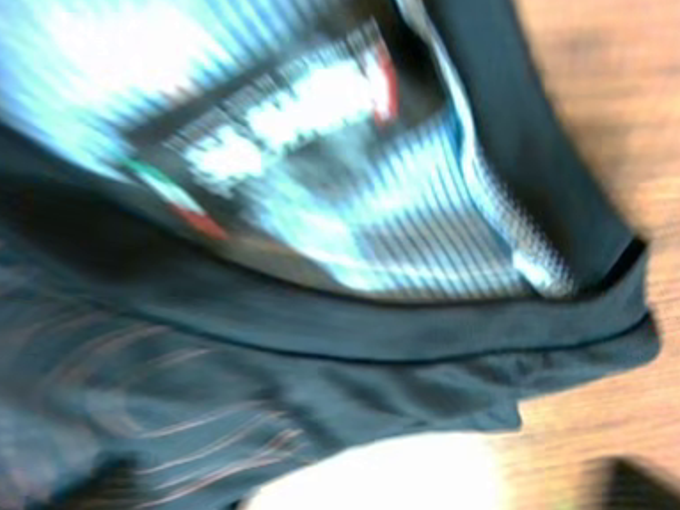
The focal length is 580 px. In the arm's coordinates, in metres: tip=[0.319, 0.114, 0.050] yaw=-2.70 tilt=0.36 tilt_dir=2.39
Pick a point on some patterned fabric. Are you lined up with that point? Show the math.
Patterned fabric: at (87, 38)
Spot straight below the gripper: (341, 284)
Gap right in the image ~ -0.039 m
Gap up in the image ~ 0.054 m
Image right, in the arm's axes = (cos(yaw), sin(yaw)) = (cos(-2.70), sin(-2.70)) = (-0.904, -0.427)
Image up, in the arm's axes = (-sin(yaw), cos(yaw)) = (0.427, -0.904)
Move = gap right * image right + gap up * image up = -0.039 * (-0.904, -0.427) + 0.054 * (0.427, -0.904) = (0.058, -0.032) m
Goal = tip + move = (0.319, 0.114) + (0.058, -0.032) = (0.377, 0.082) m
Length of the move = sqrt(0.058**2 + (-0.032)**2) = 0.066 m
Lined up (within 0.02 m)? 0.066 >= 0.02, so no
